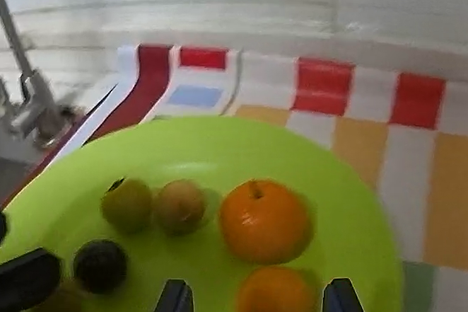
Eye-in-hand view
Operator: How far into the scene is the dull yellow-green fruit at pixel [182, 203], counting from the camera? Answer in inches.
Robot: 8.5in.
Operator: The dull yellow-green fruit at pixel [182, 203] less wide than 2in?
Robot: Yep.
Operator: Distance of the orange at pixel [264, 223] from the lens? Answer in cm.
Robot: 19.1cm.
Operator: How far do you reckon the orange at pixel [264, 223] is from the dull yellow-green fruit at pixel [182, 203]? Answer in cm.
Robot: 4.8cm.
